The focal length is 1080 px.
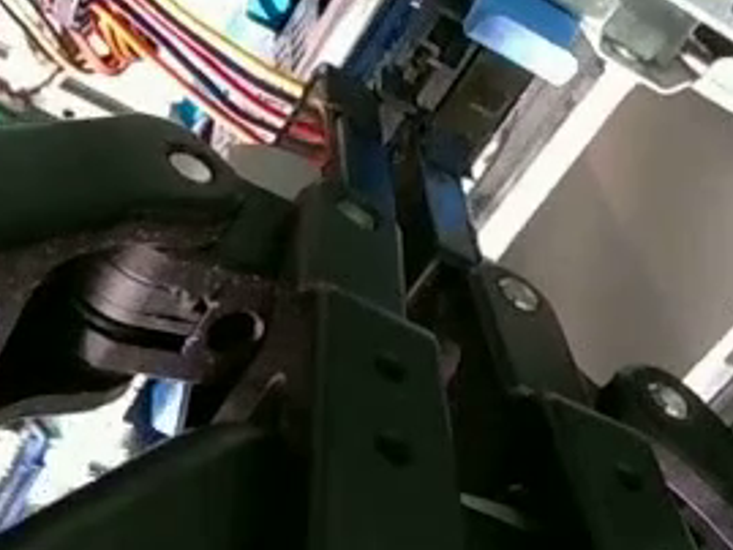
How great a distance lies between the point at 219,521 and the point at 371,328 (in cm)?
2.5

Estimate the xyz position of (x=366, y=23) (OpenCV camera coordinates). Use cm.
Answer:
(0.0, -4.0, 16.9)

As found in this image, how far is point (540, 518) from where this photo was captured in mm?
96

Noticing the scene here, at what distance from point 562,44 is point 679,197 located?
10.3 cm

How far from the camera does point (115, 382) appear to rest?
0.11 meters

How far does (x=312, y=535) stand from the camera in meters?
0.07

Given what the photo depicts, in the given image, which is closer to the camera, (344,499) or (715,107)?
(344,499)

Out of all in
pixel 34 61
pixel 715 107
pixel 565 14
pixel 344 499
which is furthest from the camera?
pixel 34 61

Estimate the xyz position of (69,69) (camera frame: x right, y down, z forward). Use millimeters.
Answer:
(-83, -58, 296)

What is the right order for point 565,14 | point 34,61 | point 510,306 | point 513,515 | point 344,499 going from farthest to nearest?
point 34,61 → point 565,14 → point 510,306 → point 513,515 → point 344,499

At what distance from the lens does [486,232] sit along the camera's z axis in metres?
0.18

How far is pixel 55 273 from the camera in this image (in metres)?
0.10

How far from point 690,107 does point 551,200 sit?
0.06 m

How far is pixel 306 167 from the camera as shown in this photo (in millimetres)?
139

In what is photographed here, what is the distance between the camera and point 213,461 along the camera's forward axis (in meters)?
0.08

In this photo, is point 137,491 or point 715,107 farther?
point 715,107

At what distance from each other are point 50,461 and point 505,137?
0.881 ft

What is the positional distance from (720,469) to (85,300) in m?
0.07

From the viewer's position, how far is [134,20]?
158 millimetres

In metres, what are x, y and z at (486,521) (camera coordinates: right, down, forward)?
(0.010, 0.021, 0.094)

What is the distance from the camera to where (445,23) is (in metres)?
0.17

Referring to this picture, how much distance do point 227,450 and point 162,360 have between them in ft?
0.09

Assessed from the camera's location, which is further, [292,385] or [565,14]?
[565,14]
